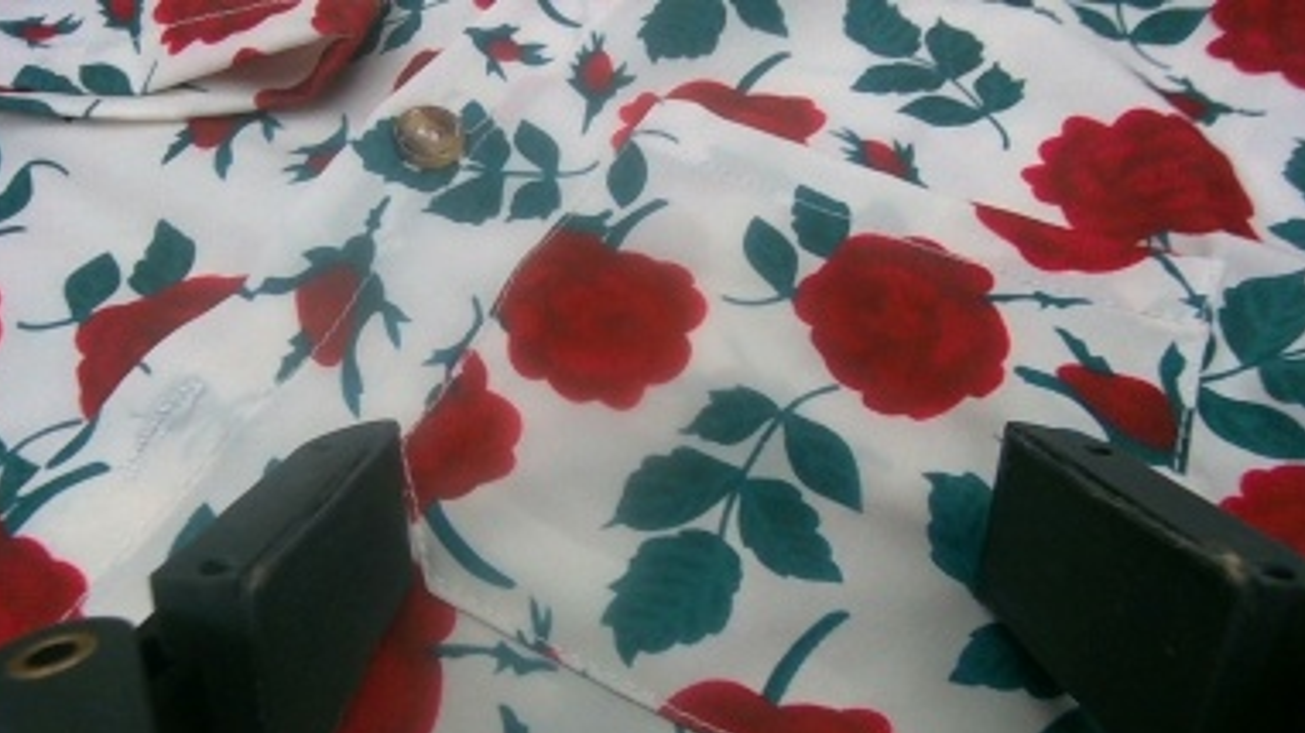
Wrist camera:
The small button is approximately 1.2 cm in width.
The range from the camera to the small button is 13.7 cm.
